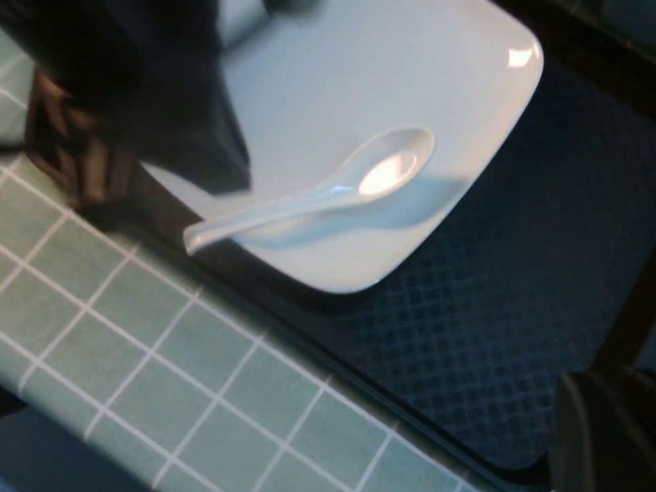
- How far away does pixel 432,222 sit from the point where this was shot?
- 378 millimetres
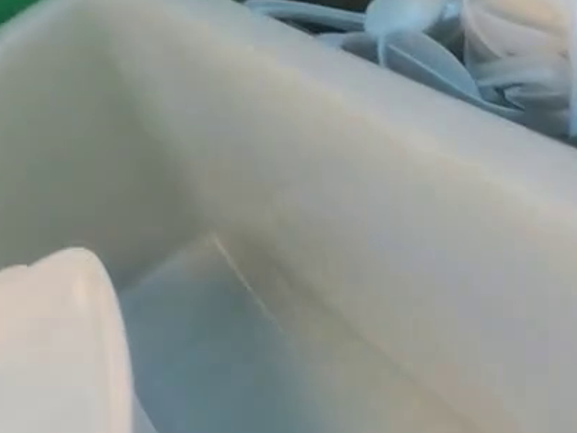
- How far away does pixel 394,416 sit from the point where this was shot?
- 497 millimetres
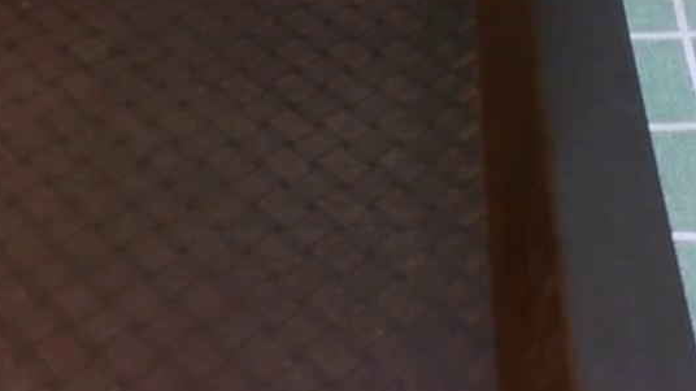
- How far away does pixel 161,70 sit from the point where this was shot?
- 331 millimetres
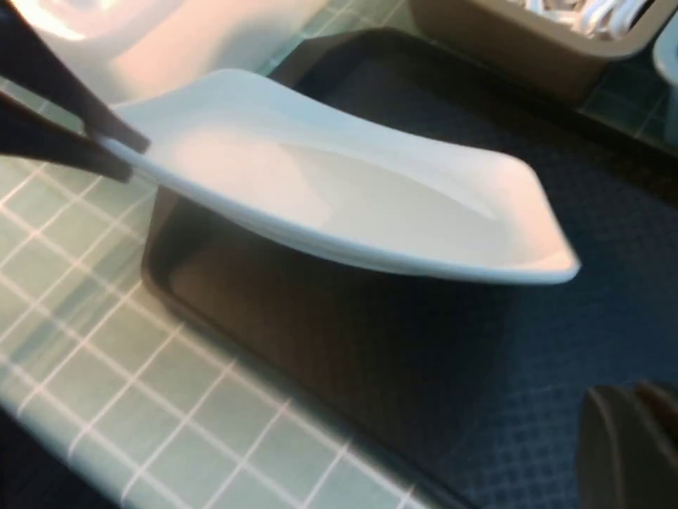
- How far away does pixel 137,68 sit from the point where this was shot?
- 446 millimetres
